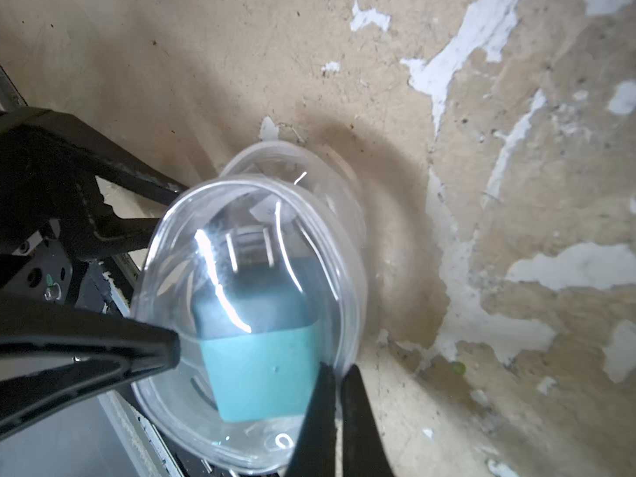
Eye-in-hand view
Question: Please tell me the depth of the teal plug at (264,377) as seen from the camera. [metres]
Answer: 0.093

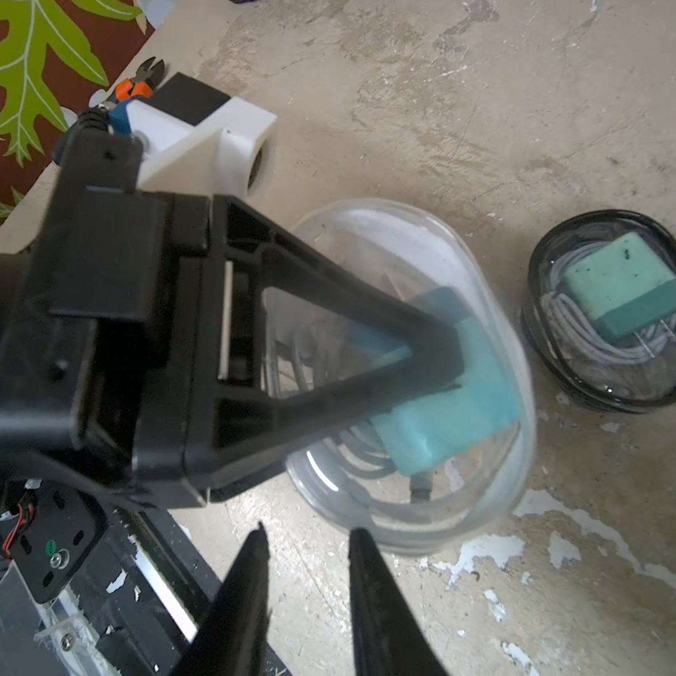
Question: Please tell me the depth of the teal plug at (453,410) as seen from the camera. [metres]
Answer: 0.110

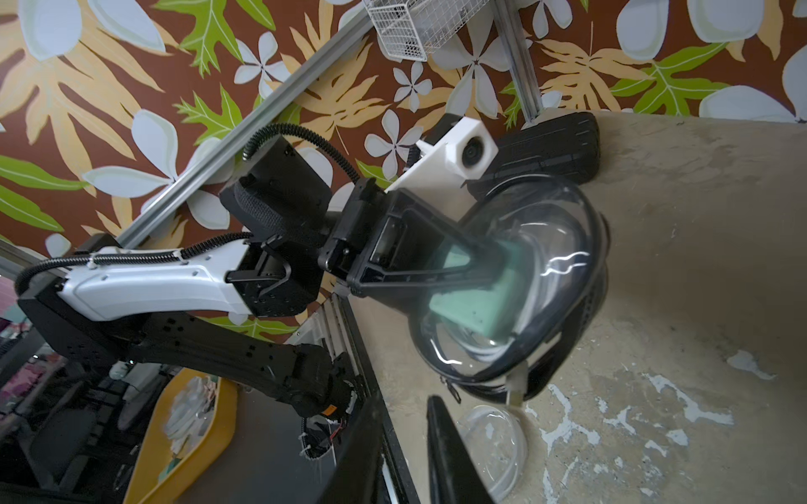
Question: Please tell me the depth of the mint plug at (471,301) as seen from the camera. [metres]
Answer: 0.140

